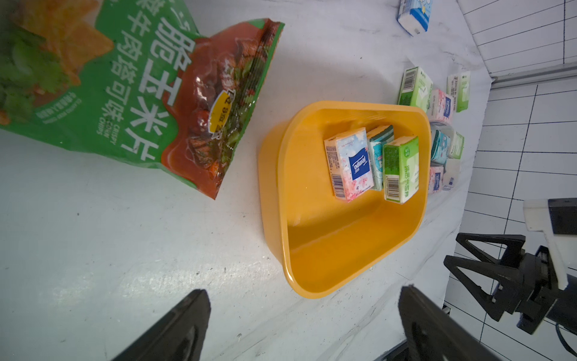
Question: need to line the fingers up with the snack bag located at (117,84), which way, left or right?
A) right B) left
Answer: B)

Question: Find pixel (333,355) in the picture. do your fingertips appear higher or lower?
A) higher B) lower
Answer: A)

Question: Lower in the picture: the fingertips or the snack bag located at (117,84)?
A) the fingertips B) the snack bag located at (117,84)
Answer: A)

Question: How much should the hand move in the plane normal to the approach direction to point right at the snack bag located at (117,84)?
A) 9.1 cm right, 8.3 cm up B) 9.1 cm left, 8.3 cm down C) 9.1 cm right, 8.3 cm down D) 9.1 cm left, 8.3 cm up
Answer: D)

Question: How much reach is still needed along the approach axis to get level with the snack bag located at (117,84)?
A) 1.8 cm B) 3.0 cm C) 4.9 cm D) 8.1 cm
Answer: C)

